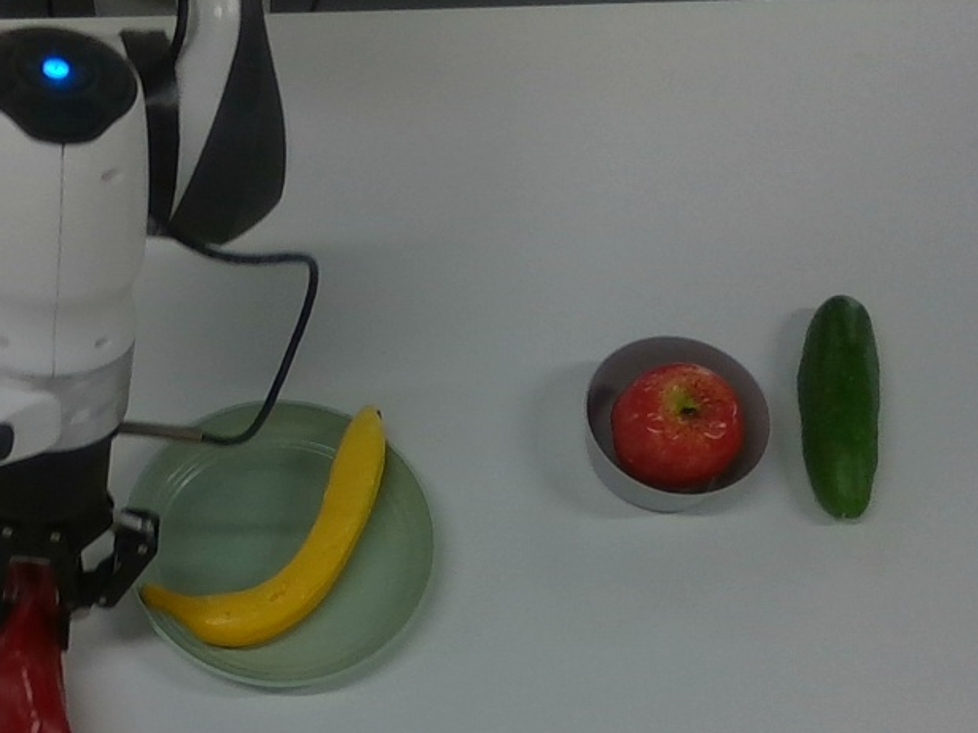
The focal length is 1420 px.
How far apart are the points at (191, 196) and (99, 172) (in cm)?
11.1
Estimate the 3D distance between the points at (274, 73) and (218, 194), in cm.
6.6
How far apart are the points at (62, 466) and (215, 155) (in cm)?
16.7
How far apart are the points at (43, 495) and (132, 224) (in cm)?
15.6
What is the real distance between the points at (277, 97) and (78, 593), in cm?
28.8
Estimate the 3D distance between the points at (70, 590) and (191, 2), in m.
0.315
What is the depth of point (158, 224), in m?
0.709
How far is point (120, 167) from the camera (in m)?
0.590
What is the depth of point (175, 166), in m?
0.677
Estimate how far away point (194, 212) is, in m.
0.699
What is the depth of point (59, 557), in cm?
76.3
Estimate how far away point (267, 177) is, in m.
0.697
